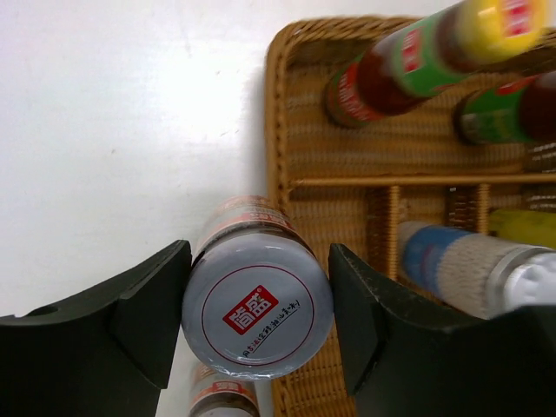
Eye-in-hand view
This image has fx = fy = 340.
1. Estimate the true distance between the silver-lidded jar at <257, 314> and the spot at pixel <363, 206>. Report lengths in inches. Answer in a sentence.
The direct distance between the silver-lidded jar at <257, 314> and the spot at pixel <363, 206> works out to 9.0 inches.
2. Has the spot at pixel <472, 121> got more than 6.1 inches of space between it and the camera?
Yep.
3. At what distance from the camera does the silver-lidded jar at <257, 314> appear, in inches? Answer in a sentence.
The silver-lidded jar at <257, 314> appears at a camera distance of 5.2 inches.
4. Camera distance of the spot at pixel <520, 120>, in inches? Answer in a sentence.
The spot at pixel <520, 120> is at a depth of 10.2 inches.
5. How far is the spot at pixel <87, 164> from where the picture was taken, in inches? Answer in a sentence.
Looking through the camera, the spot at pixel <87, 164> is about 11.8 inches away.
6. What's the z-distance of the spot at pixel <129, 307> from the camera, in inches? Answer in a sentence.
The camera sees the spot at pixel <129, 307> at a depth of 3.4 inches.
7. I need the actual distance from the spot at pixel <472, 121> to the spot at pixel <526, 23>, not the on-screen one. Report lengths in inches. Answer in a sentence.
distance from the spot at pixel <472, 121> to the spot at pixel <526, 23> is roughly 7.5 inches
